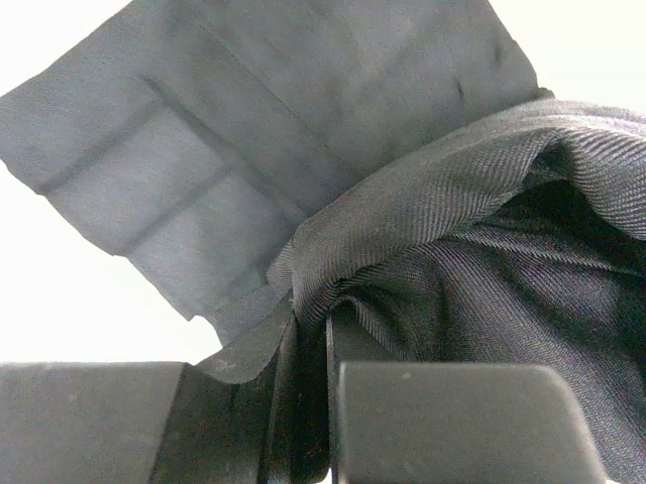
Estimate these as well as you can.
1. Point (162, 196) — depth? Round it.
8 in
2. what is distance of point (444, 343) to the camera
Round it.
6 in
3. How far does the camera sit from point (380, 120)? Round it.
8 in
4. Which is nearer in depth, point (240, 170) or point (493, 203)?
point (493, 203)
5. Which is closer to the camera if you compare point (193, 95) and point (610, 421)?
point (610, 421)
6. Give me the direct distance from point (380, 120) to point (240, 170). Round it.
3 in
7. Estimate the real-world distance between point (162, 196) and point (193, 95). Round it.
2 in
